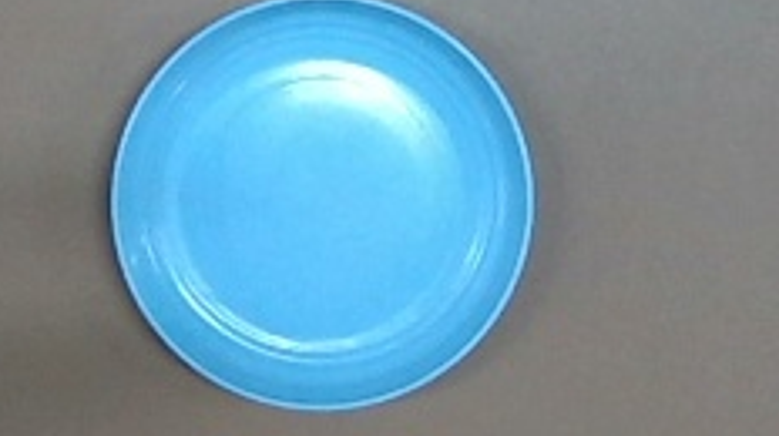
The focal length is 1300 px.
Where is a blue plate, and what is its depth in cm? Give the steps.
Location: (324, 202)
Endpoints: (112, 201), (532, 201)
Size in pixels = 532 - 112 = 420 px
Physical size ≈ 19.7 cm
Depth = focal length · physical size / size in pixels = 1300 · 19.7 / 420 = 61.0 cm
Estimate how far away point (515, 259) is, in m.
0.61
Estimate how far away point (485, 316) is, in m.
0.62
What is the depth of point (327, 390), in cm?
62.0
